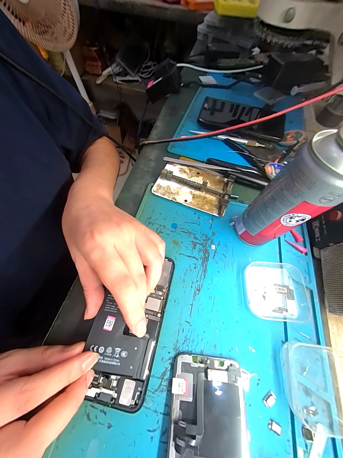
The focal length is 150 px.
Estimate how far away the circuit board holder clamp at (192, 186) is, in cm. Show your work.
Edges: (160, 174), (230, 199)
Physical size ≈ 11.8 cm
Size in pixels = √((230 − 160)² + (199 − 174)²) = 74 px
Distance from the camera = focal length × physical size / size in pixels = 150 × 11.8 / 74 = 23.9 cm
